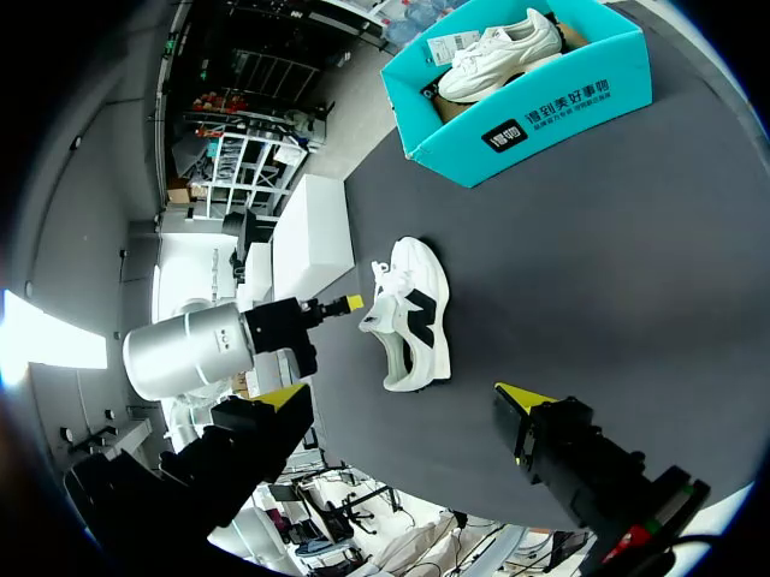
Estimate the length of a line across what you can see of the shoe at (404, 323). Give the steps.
True size ≈ 28.4 cm
Endpoints: (403, 238), (406, 391)
Apparent size = √((406 - 403)² + (391 - 238)²) = 153 px
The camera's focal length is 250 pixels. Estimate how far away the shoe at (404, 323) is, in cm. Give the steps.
Distance from the camera = focal length × true size / apparent size = 250 × 28.4 / 153 = 46.4 cm
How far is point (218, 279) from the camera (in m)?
3.56
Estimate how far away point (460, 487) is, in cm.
42.7
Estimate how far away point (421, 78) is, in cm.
39.9
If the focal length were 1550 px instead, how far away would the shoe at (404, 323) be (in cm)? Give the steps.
Distance from the camera = focal length × true size / apparent size = 1550 × 28.4 / 153 = 287.7 cm
